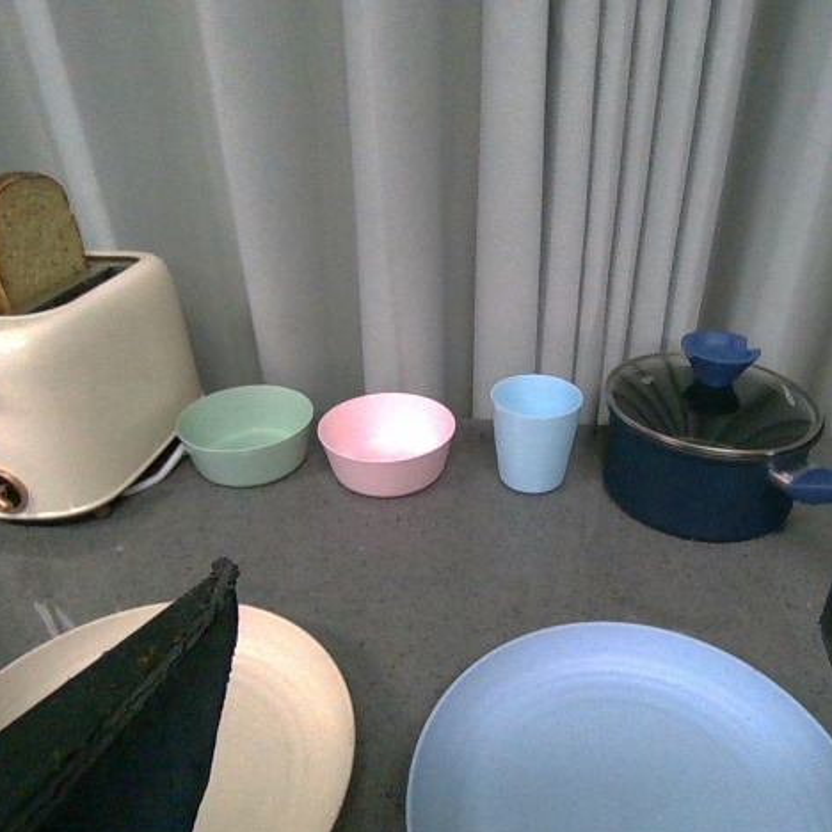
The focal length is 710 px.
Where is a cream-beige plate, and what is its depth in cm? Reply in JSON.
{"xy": [285, 738], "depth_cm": 37.8}
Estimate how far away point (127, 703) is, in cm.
7.1
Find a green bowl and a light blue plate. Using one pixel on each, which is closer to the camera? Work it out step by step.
Green bowl: at (242, 434), depth ≈ 65.6 cm
Light blue plate: at (594, 736), depth ≈ 39.0 cm
Comparison: 39.0 < 65.6
Closer to the camera: light blue plate
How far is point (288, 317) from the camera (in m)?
0.67
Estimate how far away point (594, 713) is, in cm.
40.2
